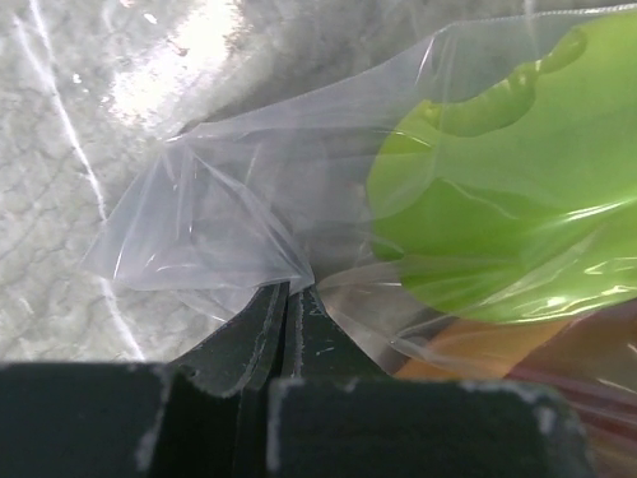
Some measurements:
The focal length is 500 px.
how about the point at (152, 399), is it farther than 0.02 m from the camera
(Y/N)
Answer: Y.
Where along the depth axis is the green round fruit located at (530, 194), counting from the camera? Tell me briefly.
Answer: 0.145 m.
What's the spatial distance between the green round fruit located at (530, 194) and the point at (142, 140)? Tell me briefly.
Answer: Straight line: 0.111 m.
